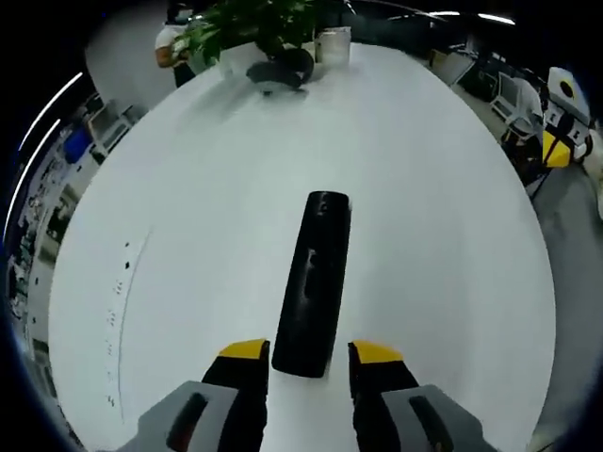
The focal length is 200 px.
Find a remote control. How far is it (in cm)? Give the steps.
Pixel: (313, 284)
Edge pixels: (289, 278), (342, 289)
Size in pixels = sqrt((342 - 289)^2 + (289 - 278)^2) = 54 px
Real size: about 4.2 cm
Distance from the camera = focal length * real size / size in pixels = 200 * 4.2 / 54 = 15.6 cm
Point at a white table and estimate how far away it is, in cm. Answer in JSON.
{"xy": [443, 217], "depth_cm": 17.8}
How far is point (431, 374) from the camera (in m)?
0.12
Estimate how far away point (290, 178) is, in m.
0.21
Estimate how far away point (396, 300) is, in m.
0.15
